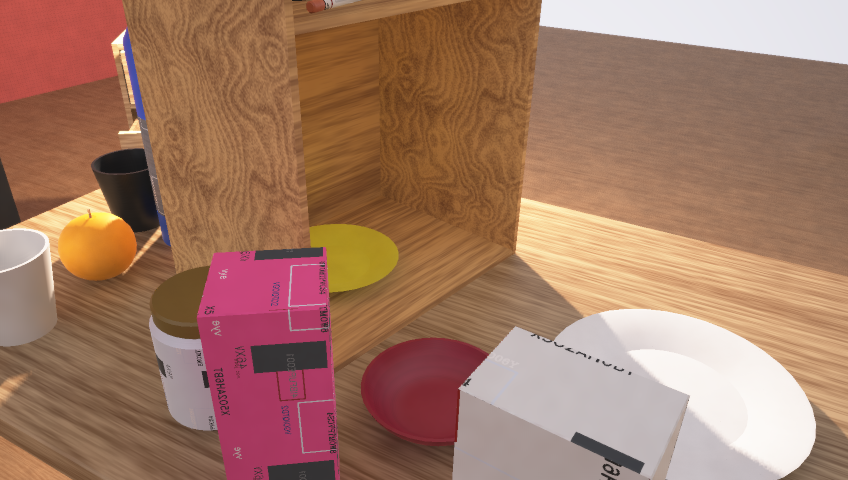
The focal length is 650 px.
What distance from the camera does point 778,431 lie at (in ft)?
1.698

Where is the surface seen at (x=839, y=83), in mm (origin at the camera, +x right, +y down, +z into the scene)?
(2345, -883, 3687)

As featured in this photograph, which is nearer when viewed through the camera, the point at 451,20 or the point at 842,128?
the point at 451,20

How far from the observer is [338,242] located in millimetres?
760

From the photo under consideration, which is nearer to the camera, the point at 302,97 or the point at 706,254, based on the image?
the point at 302,97

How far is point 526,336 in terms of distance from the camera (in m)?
0.364

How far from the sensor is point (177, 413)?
0.515 m

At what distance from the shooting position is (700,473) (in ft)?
1.564

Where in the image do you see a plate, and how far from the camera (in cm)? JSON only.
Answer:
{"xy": [723, 384], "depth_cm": 57.5}

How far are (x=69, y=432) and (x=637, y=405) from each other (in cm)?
43.8

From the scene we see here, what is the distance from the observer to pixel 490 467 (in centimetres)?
33.8

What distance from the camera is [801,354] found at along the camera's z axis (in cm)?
62.0

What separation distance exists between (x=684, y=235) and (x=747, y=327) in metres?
1.545

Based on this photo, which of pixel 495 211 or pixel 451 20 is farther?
pixel 495 211

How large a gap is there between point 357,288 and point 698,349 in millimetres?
332

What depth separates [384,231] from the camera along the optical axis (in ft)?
2.616

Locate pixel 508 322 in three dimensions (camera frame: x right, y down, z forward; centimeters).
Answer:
(8.5, 8.3, 65.4)

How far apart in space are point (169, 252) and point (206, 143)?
265 millimetres

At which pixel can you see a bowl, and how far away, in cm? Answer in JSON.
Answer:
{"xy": [419, 388], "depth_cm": 56.3}
